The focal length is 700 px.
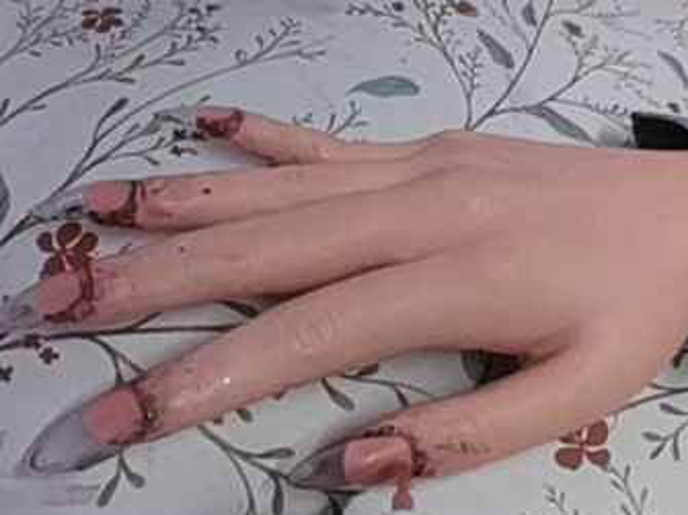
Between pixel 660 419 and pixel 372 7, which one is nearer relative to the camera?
pixel 660 419

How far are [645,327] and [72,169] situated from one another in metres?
0.147

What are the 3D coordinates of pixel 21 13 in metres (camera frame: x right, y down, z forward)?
(-0.102, -0.075, 0.194)

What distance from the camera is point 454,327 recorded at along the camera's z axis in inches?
5.72

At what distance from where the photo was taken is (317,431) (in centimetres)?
14.7

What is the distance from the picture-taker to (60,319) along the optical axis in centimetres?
13.1

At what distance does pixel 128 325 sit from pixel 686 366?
0.155 metres

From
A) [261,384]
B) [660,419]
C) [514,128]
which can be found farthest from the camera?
[514,128]

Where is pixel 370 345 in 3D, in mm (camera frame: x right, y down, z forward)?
(5, 18, 139)

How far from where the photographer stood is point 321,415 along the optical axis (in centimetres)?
15.0

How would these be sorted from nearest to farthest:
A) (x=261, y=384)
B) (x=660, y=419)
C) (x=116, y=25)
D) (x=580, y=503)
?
(x=261, y=384)
(x=580, y=503)
(x=660, y=419)
(x=116, y=25)

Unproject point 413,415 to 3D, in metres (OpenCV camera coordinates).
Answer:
(0.014, 0.032, 0.139)

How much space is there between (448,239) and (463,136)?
40 mm

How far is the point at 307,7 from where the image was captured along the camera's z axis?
0.775 ft

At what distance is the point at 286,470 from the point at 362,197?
0.061 m

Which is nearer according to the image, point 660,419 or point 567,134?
point 660,419

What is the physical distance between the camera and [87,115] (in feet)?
0.586

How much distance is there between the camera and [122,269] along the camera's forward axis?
136 millimetres

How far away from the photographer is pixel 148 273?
13.7cm

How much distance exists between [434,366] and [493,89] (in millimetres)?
118

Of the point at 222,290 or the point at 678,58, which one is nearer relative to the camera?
the point at 222,290

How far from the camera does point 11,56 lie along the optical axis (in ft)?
0.601

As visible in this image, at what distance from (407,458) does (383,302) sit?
3.2 centimetres
